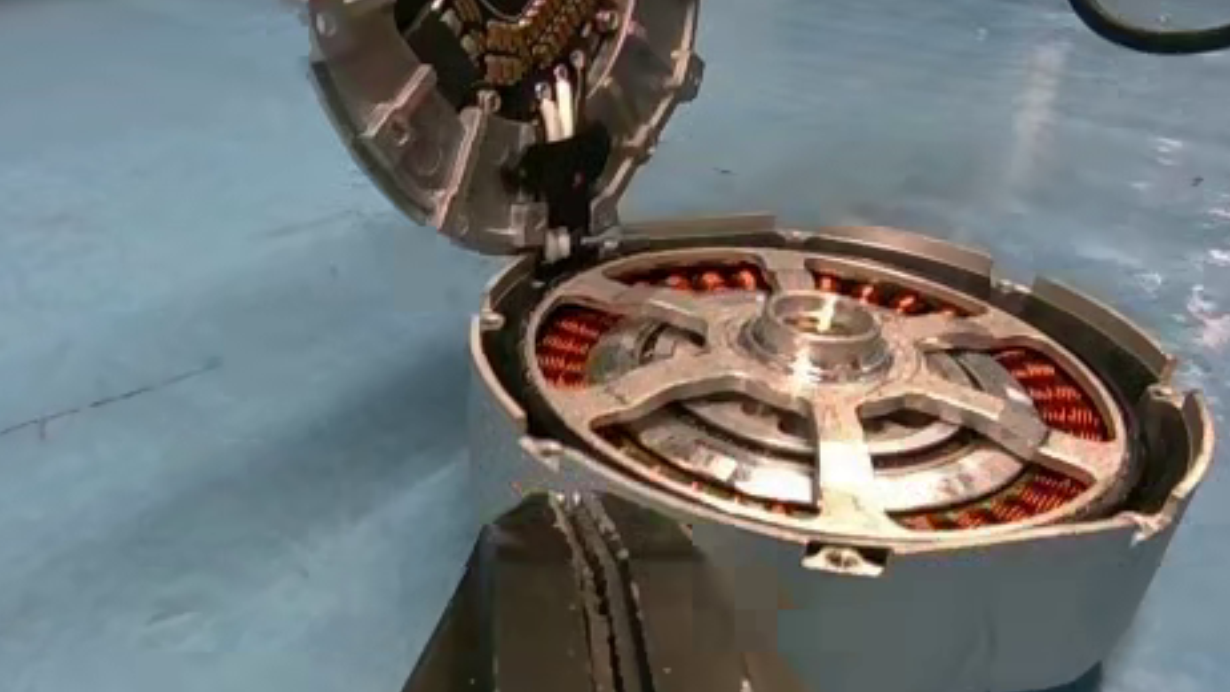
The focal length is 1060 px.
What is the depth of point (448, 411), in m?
0.18
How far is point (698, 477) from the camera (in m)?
0.13
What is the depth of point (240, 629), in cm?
13.7
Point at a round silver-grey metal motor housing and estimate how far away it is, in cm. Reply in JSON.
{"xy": [901, 605], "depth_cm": 11.1}
